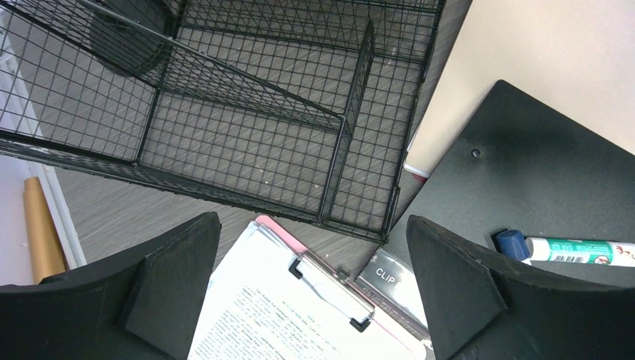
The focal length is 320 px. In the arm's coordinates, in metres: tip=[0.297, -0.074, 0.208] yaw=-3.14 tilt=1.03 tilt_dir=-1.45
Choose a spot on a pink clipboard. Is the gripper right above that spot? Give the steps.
Pink clipboard: at (382, 319)
Going straight down, the gripper lands at: (348, 226)
Error right in the picture ≈ 0.033 m
Error up in the picture ≈ -0.091 m
Picture right, in the arm's axes = (cos(yaw), sin(yaw)) = (cos(-3.14), sin(-3.14)) = (-1.000, -0.002)
Picture up, in the arm's axes = (-sin(yaw), cos(yaw)) = (0.002, -1.000)
Move = error right · picture right + error up · picture up = 0.033 · (-1.000, -0.002) + (-0.091) · (0.002, -1.000) = (-0.033, 0.091) m
Target = tip + move = (0.297, -0.074) + (-0.033, 0.091) = (0.264, 0.017) m
Length of the move = √((-0.033)² + 0.091²) = 0.097 m
Lined up (within 0.02 m)? 0.097 ≥ 0.02, so no
